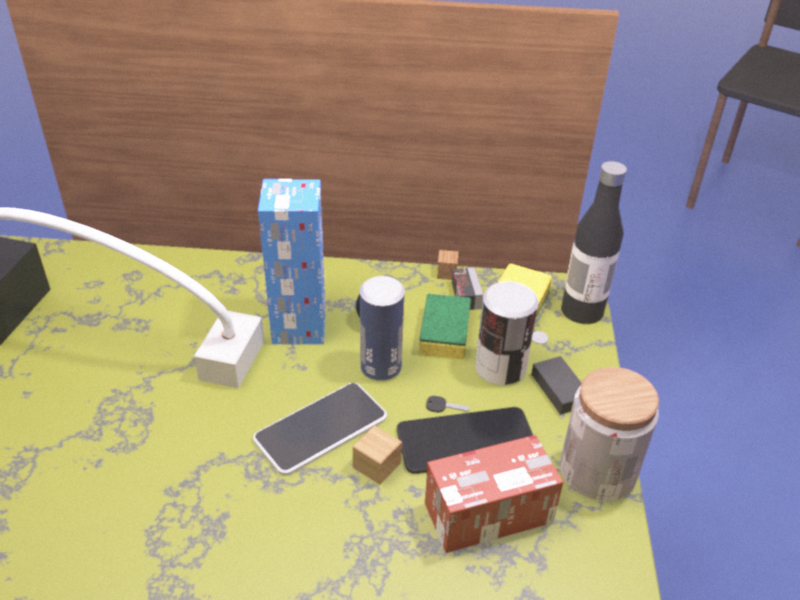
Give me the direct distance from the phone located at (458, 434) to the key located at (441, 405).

Just about 2.1 inches.

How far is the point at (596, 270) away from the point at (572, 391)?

Estimated: 6.7 inches.

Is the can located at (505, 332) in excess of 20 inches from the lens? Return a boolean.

True

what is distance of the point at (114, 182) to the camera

The camera is 62.2 inches from the point at (114, 182).

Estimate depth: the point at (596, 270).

The camera is 42.7 inches from the point at (596, 270).

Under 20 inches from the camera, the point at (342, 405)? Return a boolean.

False

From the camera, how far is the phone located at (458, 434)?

38.5 inches.

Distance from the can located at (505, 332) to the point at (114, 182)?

Approximately 36.5 inches.

